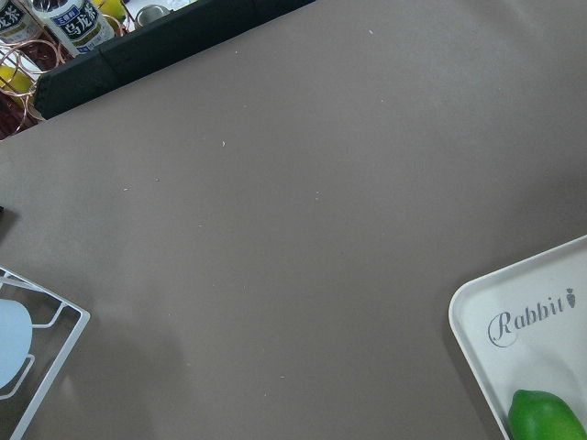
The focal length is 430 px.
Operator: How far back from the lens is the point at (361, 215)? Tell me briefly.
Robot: The depth of the point at (361, 215) is 17 in.
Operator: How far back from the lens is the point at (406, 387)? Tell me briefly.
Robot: The depth of the point at (406, 387) is 15 in.
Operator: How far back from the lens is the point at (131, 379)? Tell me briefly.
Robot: The depth of the point at (131, 379) is 16 in.
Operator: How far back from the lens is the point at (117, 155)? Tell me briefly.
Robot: The depth of the point at (117, 155) is 19 in.
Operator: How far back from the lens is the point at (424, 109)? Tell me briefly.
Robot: The depth of the point at (424, 109) is 18 in.
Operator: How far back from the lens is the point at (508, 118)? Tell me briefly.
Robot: The depth of the point at (508, 118) is 17 in.
